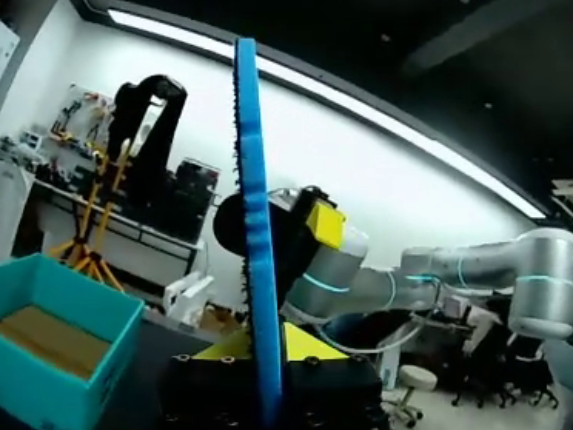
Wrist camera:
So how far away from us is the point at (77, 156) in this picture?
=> 108.5 in
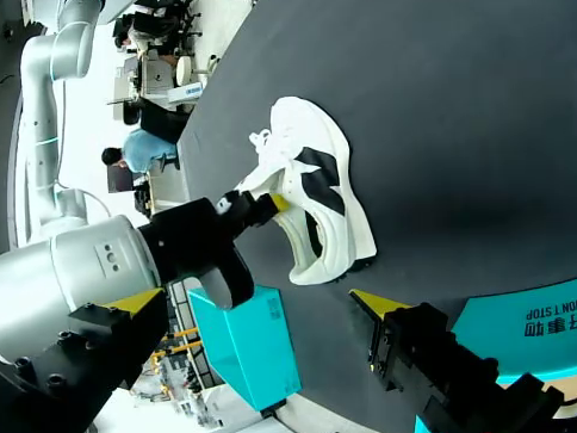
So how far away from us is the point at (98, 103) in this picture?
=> 101.2 in
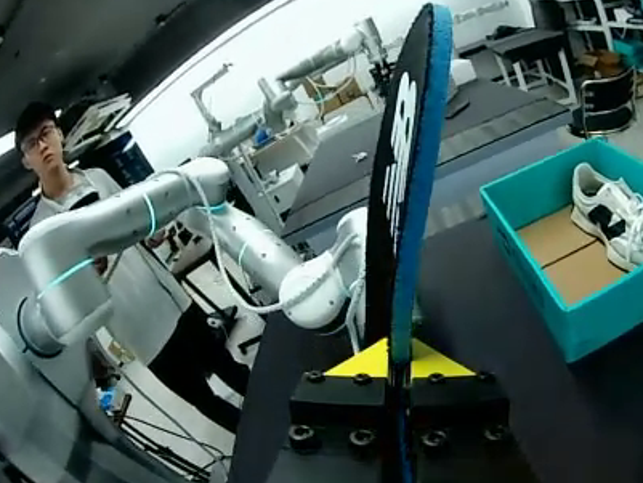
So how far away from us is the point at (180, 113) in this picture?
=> 188.7 in
